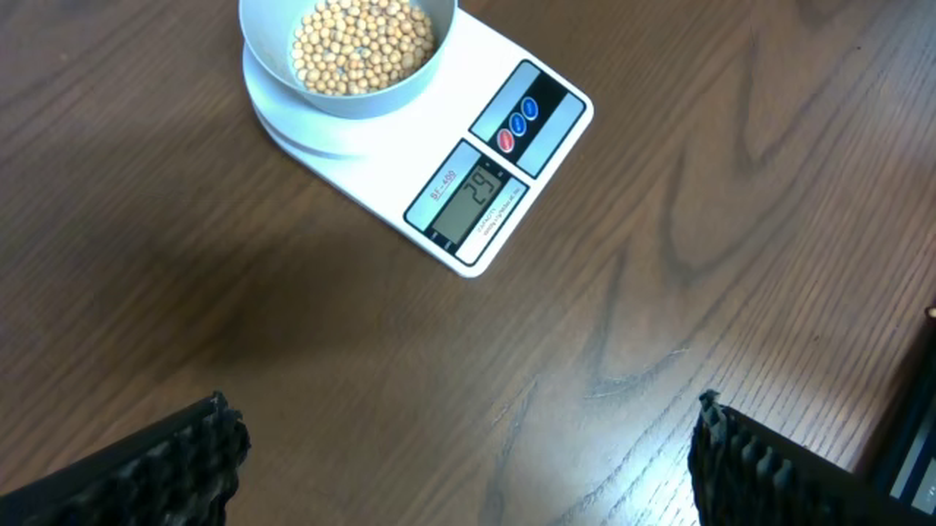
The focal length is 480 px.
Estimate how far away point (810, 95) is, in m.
0.35
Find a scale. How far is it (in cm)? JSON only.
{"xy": [446, 162], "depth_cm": 30.7}
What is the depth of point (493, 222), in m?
0.31
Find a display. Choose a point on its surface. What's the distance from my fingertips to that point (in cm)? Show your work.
Where the fingertips would meet: at (467, 431), depth ~ 9.5 cm
Display: at (470, 202), depth ~ 30.6 cm
Forward = object depth - fingertip depth = 30.6 - 9.5 = 21.1 cm
Right of the fingertips ~ 0.0 cm
Down from the fingertips ~ -7.3 cm
Total distance = sqrt(forward**2 + right**2 + down**2) = sqrt(21.1**2 + 0.0**2 + (-7.3)**2) = 22.3 cm
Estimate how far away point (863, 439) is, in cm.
30.2
